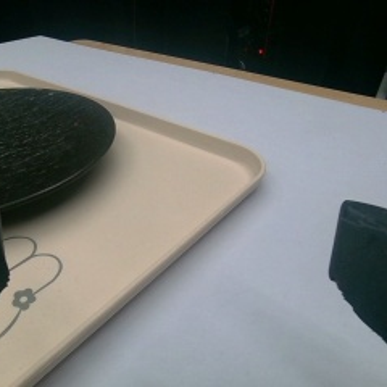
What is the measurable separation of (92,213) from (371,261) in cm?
16.1

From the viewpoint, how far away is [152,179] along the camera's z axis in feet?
0.808

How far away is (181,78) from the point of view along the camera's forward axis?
1.482 ft

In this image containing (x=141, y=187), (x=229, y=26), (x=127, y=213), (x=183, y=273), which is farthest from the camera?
(x=229, y=26)

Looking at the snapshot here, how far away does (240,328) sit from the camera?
16.1 cm

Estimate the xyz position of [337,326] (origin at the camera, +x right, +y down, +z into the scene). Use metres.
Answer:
(0.062, 0.059, 0.166)

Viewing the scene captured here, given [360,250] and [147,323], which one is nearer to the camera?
[360,250]

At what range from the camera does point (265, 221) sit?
22.4 cm

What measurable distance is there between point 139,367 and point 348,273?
3.65 inches

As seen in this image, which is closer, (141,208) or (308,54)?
(141,208)

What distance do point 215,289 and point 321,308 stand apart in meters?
0.049

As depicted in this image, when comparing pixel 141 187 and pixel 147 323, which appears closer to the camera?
pixel 147 323

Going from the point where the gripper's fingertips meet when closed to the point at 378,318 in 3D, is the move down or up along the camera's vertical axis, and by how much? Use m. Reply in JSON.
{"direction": "down", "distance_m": 0.022}

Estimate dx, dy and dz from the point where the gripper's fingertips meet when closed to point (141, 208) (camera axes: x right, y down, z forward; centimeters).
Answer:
(-2.4, 0.3, 10.6)

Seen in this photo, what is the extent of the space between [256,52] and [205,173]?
6.014 feet

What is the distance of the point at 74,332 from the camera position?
13.6 centimetres

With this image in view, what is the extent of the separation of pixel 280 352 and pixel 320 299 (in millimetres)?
38

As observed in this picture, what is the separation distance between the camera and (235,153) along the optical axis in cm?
27.3

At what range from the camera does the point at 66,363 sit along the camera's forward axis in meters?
0.138

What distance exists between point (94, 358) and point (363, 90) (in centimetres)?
176.5

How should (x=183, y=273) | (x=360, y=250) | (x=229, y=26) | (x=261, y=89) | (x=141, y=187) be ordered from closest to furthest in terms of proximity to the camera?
(x=360, y=250), (x=183, y=273), (x=141, y=187), (x=261, y=89), (x=229, y=26)

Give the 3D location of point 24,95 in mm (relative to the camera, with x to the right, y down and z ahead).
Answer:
(-160, -93, 312)

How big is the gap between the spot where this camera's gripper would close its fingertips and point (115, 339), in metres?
0.073

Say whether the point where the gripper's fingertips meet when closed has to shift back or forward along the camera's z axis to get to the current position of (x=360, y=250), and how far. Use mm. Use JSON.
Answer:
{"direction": "back", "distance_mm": 23}

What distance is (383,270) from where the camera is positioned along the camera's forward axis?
84 millimetres

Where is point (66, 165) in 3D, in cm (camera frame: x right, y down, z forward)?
(-8.1, -1.8, 21.5)

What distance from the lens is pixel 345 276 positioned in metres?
0.094
